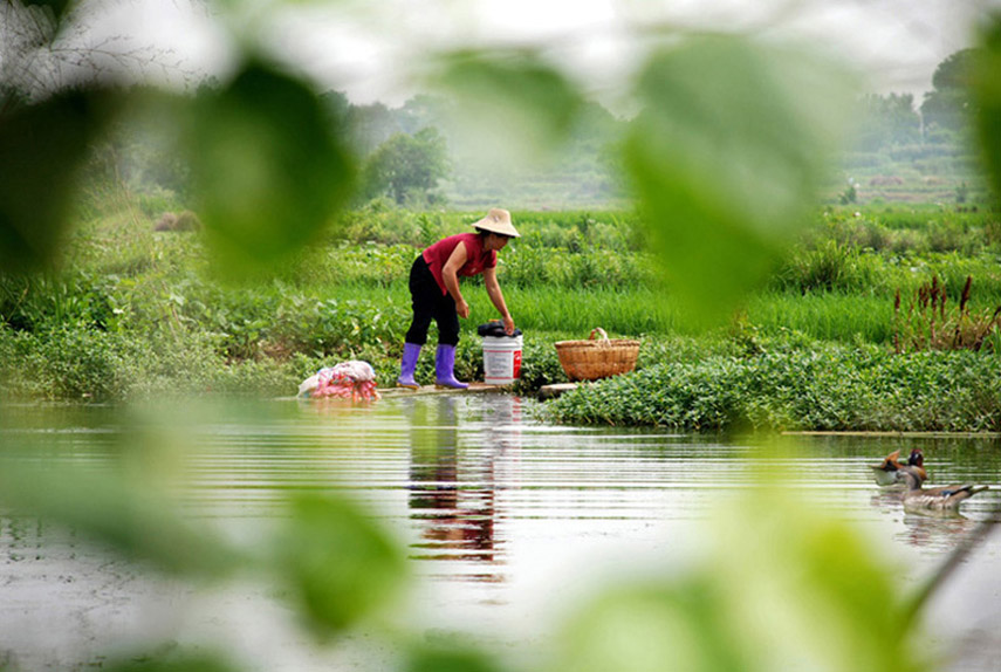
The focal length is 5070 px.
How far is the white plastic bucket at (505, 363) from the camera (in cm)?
3887.2
